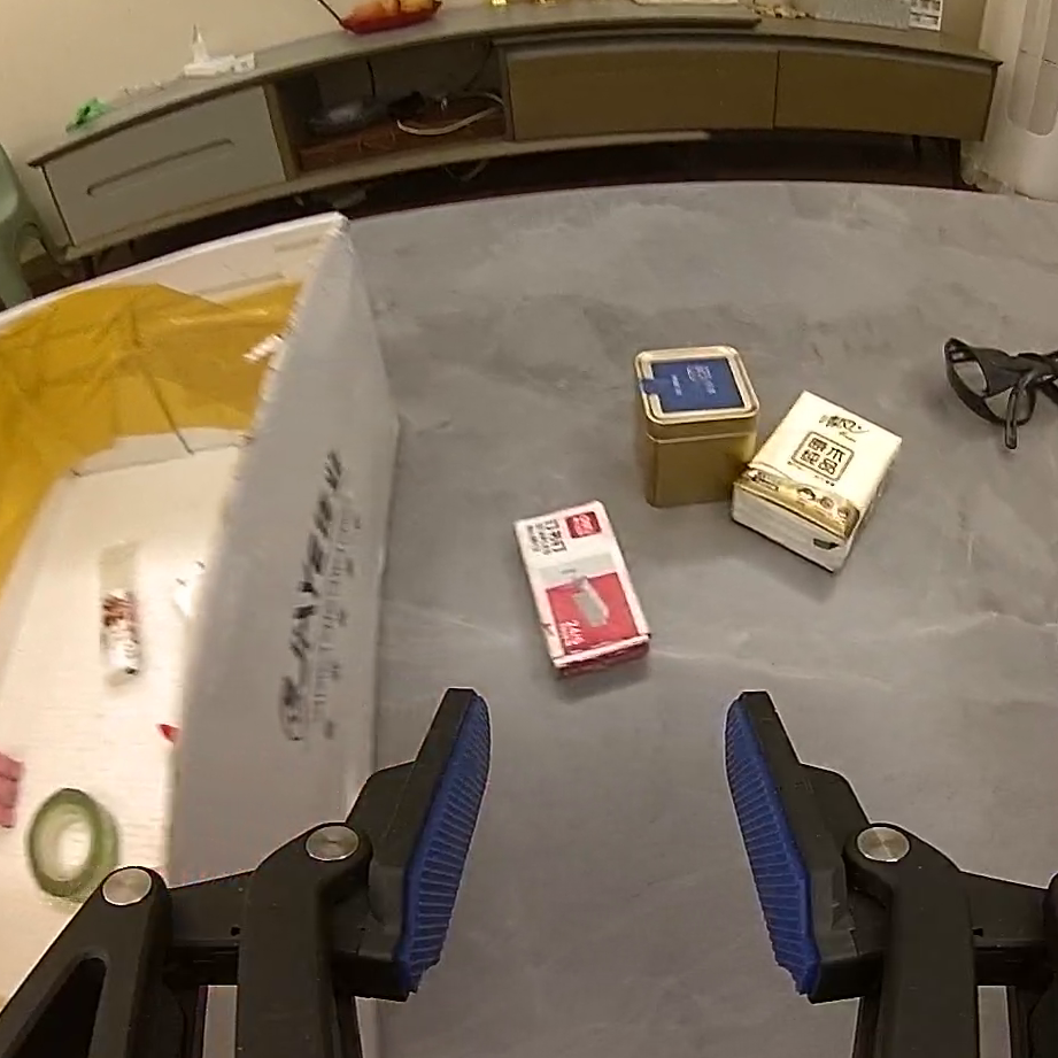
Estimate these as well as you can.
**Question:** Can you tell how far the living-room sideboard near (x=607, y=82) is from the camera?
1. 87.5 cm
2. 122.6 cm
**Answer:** 2.

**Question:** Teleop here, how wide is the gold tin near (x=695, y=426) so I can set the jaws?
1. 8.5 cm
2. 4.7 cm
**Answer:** 2.

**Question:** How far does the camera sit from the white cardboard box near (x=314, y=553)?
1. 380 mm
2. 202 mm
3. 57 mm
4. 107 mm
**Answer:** 2.

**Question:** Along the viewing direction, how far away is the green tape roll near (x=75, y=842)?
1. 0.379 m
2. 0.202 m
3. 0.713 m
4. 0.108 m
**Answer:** 2.

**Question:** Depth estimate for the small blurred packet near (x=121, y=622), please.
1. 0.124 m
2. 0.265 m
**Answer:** 2.

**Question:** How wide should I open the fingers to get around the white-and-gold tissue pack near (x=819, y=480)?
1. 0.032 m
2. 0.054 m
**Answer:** 2.

